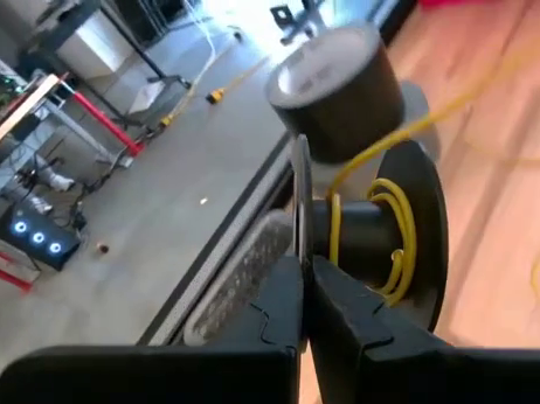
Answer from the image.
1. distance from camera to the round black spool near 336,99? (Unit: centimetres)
~29.3 centimeters
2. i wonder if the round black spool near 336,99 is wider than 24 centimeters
No
